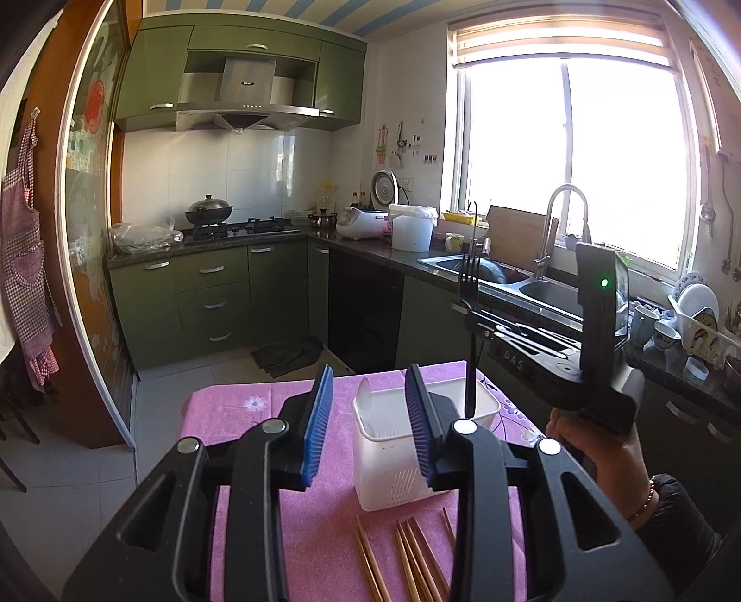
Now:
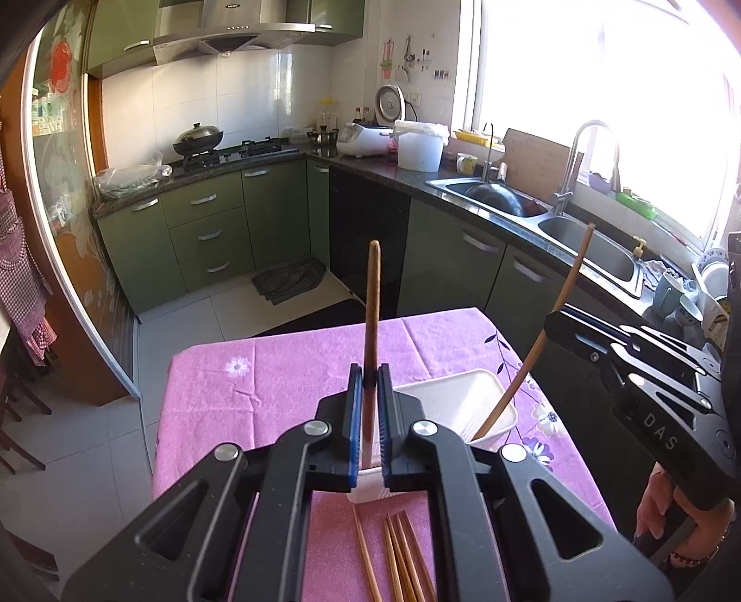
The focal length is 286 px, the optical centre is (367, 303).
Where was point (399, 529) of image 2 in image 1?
[410, 534]
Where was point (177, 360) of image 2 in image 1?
[196, 396]
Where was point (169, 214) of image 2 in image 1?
[177, 279]
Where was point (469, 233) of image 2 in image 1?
[457, 302]
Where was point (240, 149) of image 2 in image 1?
[247, 225]
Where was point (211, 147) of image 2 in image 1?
[221, 220]
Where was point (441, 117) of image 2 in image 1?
[430, 200]
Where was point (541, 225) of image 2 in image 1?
[522, 289]
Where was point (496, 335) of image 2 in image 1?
[484, 380]
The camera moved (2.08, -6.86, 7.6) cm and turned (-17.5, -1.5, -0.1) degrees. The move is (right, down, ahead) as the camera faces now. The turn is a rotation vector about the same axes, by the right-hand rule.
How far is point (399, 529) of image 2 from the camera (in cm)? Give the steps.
Match in image 1: (410, 534)
Lens distortion: too large to triangulate
Depth by eye ≈ 24.1 cm
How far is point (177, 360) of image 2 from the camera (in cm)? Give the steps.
Match in image 1: (196, 396)
Lens distortion: too large to triangulate
Depth by eye ≈ 40.1 cm
